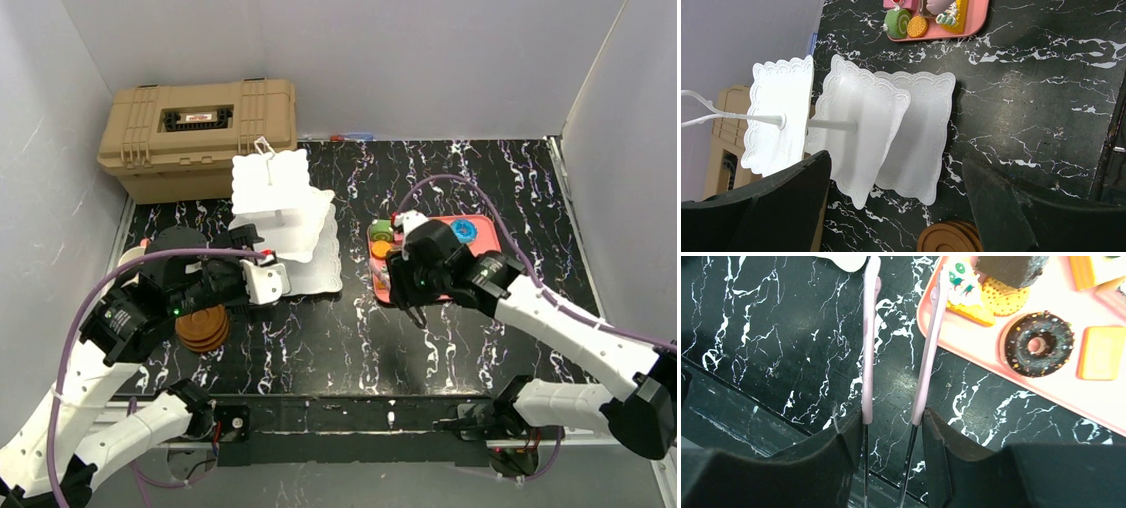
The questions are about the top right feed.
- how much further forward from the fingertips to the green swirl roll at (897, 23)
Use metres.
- The forward distance from the fingertips along the gripper's axis to the green swirl roll at (897, 23) is 0.378 m.
